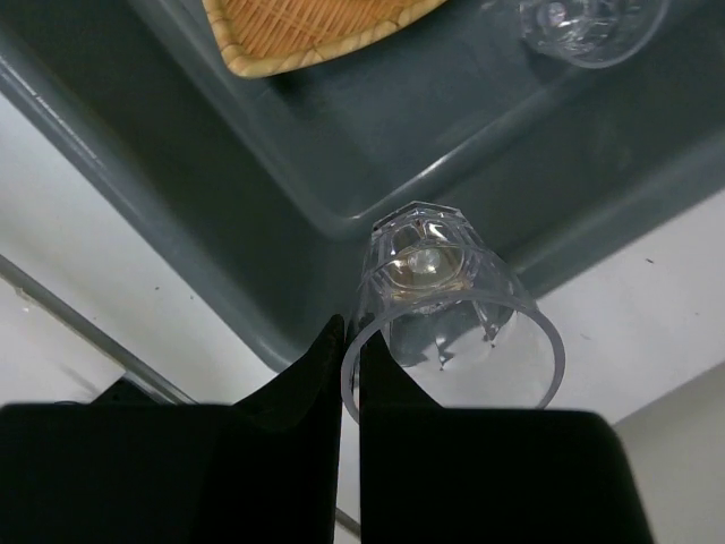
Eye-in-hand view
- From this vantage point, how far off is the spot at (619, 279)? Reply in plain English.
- 37.6 cm, roughly.
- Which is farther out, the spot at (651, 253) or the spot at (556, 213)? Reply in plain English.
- I'd go with the spot at (651, 253).
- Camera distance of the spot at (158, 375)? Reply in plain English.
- 40.5 cm or so.
